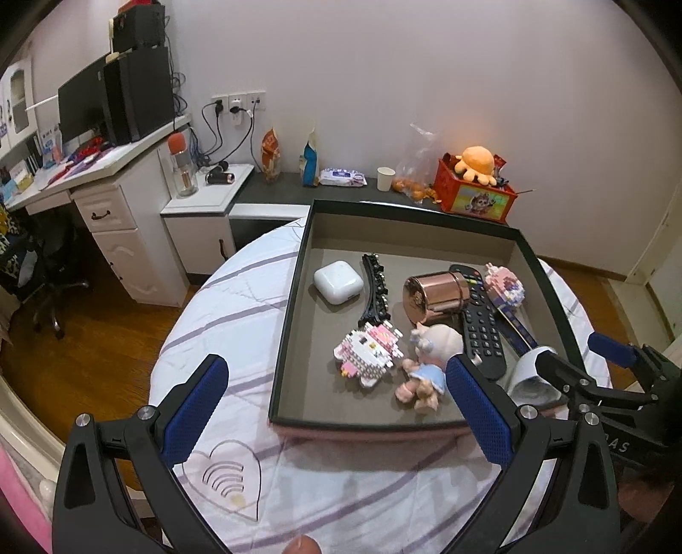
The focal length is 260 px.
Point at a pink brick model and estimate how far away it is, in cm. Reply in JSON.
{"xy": [365, 353], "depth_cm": 19.6}
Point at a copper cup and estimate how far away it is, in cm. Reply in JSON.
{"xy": [432, 297], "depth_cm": 21.8}
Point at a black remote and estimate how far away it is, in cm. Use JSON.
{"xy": [479, 327], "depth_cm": 22.6}
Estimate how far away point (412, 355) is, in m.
0.23
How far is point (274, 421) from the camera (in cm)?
13.7
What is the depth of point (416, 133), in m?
0.86
